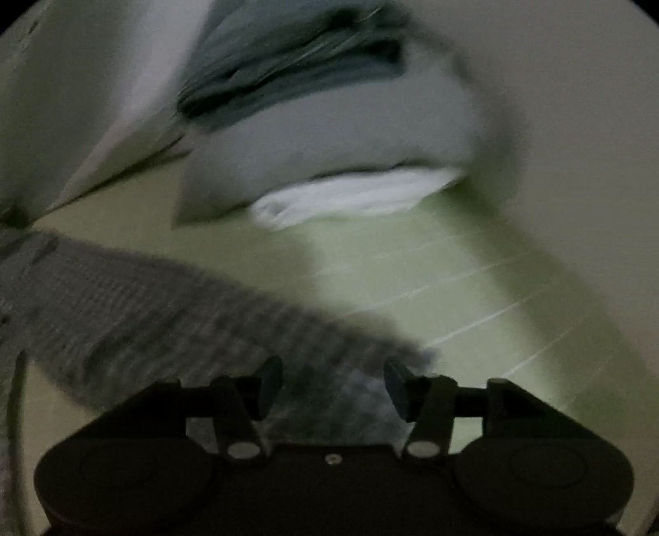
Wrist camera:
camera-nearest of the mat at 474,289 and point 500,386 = point 500,386
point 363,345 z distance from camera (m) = 0.185
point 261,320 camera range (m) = 0.196
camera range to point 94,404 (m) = 0.143
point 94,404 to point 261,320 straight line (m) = 0.132
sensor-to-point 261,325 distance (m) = 0.193
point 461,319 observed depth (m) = 0.205
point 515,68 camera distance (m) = 0.197
